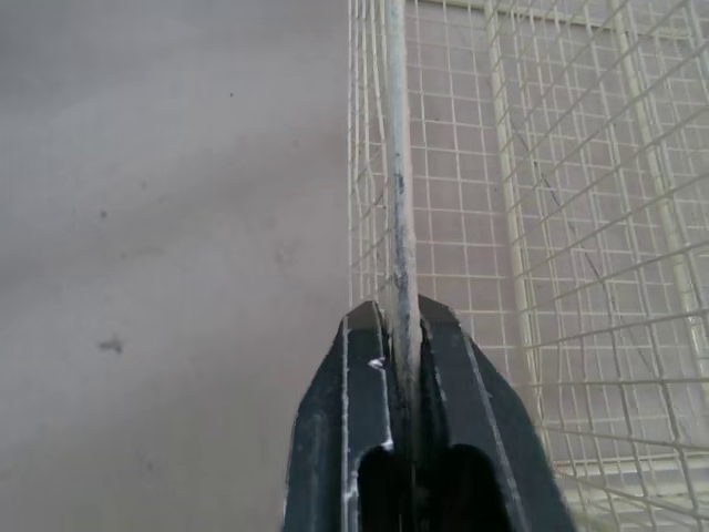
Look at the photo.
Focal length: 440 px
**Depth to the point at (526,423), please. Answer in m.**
~0.061 metres

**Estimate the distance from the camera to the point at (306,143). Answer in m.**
~0.192 metres

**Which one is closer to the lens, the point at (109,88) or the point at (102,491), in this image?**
The point at (102,491)

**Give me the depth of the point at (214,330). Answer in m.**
~0.164 metres

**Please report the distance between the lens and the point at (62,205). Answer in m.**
~0.166 metres

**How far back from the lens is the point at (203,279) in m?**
~0.168 metres

